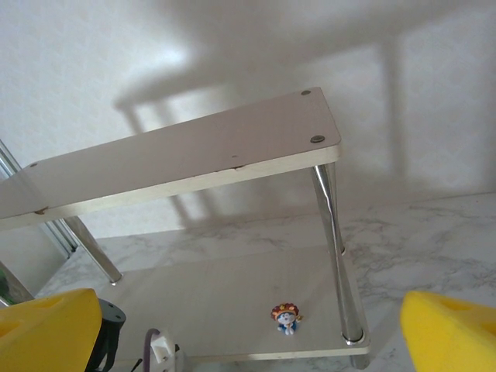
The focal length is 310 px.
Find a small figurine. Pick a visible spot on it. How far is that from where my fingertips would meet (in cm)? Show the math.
Where the fingertips would meet: pixel (249, 306), depth ≈ 9.3 cm
Small figurine: pixel (284, 314), depth ≈ 41.6 cm
Ahead = object depth − fingertip depth = 41.6 − 9.3 = 32.3 cm
Right of the fingertips ≈ 5.0 cm
Down from the fingertips ≈ 13.6 cm
Straight-line distance = √(ahead² + right² + down²) = √(32.3² + 5.0² + 13.6²) = 35.4 cm
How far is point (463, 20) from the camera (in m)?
0.486
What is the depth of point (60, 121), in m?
0.725
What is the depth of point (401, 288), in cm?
51.2
